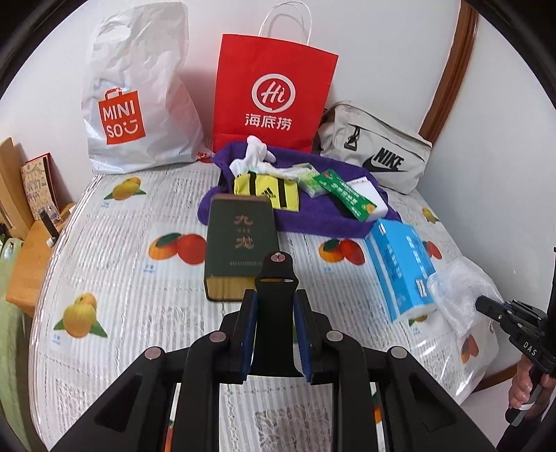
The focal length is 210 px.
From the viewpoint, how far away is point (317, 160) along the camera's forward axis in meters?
0.454

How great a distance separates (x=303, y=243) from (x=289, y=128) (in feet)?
0.852

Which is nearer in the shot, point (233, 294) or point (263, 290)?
point (263, 290)

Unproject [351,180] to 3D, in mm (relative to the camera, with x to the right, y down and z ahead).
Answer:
(180, -144, 464)

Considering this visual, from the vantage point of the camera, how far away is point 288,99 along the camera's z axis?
357 mm

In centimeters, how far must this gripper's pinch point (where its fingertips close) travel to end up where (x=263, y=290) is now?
1.1

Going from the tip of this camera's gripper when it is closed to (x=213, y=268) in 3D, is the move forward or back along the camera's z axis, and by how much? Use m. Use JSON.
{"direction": "forward", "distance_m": 0.065}

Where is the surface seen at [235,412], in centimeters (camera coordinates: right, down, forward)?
(-3.9, 17.0, 15.9)

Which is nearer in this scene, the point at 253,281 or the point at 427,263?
the point at 253,281

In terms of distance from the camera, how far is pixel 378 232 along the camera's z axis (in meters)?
0.316

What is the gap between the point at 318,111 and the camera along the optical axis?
383mm

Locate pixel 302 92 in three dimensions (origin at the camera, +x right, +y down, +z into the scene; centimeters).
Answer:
(5.5, -29.6, 34.6)

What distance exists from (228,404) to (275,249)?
6.76 inches

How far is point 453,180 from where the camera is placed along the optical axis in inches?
20.85

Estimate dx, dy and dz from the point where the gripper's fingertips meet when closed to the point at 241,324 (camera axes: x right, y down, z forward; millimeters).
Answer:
(-13, -1, -48)

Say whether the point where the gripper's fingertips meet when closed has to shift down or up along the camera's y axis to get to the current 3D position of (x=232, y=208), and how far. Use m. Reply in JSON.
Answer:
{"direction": "up", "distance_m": 0.075}

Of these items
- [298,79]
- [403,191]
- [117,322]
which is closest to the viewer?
[117,322]

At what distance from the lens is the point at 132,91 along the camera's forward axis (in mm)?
209

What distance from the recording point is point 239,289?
0.705 feet

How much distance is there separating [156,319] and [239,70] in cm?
42.2

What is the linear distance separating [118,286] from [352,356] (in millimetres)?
270

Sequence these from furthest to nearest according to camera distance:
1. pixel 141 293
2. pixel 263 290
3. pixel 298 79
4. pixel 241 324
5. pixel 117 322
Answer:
pixel 298 79 → pixel 141 293 → pixel 117 322 → pixel 263 290 → pixel 241 324

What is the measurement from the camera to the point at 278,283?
12.7cm

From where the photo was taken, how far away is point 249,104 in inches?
14.08

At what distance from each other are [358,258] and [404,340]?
6.02 inches

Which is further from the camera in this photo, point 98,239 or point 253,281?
point 98,239

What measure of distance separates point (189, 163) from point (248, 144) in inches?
5.02
